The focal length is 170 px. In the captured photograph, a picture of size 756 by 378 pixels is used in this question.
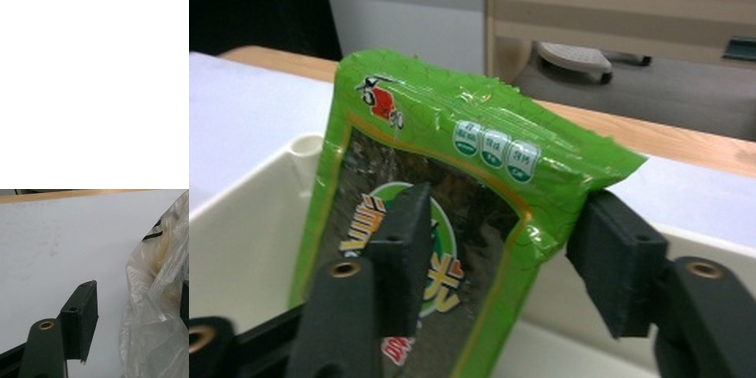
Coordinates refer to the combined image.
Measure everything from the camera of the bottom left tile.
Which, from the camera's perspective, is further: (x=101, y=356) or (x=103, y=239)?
(x=103, y=239)

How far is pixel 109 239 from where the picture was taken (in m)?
0.283

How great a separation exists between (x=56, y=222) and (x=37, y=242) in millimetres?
65

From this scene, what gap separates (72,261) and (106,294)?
0.246 feet

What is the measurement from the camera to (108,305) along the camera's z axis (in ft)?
0.652

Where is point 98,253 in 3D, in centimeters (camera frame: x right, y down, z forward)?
(0.7, -4.4, 26.0)

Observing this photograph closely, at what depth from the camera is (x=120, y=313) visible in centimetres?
19.1

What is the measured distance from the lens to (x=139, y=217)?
33.1cm

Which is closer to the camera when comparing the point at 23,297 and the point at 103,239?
the point at 23,297

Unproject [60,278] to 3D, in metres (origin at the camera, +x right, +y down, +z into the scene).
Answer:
(-0.042, -0.007, 0.229)

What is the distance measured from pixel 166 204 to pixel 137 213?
0.301ft

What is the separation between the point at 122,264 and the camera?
0.802ft

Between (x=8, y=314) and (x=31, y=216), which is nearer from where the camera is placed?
(x=8, y=314)

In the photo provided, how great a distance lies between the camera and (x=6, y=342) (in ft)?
0.581

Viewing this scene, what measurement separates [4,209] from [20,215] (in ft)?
0.121

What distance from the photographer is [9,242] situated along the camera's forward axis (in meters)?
0.281

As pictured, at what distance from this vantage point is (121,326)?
0.178m
